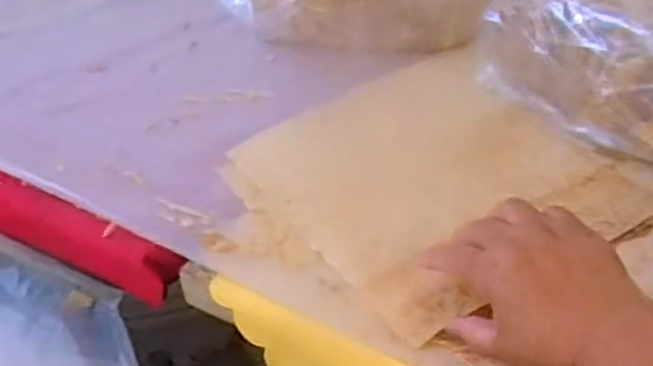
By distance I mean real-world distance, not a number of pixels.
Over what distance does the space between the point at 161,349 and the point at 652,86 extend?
691 mm

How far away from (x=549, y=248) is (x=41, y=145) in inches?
20.66

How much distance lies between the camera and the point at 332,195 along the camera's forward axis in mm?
631

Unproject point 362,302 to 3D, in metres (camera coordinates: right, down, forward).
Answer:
(0.026, 0.086, 0.521)

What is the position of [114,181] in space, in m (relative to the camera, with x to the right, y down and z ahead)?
(-0.185, 0.000, 0.682)

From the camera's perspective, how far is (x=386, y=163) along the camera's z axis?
2.163ft

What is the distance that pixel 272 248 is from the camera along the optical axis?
58.4 centimetres

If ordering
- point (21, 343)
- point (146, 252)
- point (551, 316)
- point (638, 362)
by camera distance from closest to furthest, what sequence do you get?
1. point (638, 362)
2. point (551, 316)
3. point (146, 252)
4. point (21, 343)

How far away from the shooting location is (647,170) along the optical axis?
2.024 feet

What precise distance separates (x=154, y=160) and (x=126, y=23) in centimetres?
35.2

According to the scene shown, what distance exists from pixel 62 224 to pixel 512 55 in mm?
448

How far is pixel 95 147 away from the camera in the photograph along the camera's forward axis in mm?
734

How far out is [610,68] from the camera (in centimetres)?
60.4

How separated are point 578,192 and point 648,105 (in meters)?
0.091

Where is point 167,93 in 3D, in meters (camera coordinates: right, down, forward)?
(-0.168, -0.095, 0.833)

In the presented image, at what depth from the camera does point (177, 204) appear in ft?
2.090

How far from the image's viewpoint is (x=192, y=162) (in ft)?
2.288

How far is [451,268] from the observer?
46.8 centimetres

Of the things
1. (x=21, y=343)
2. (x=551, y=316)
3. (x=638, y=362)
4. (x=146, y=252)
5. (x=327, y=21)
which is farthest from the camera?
(x=327, y=21)

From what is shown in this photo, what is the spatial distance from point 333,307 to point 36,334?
296mm

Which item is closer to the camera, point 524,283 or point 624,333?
point 624,333

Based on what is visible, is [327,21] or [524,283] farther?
[327,21]

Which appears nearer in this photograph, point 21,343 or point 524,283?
point 524,283
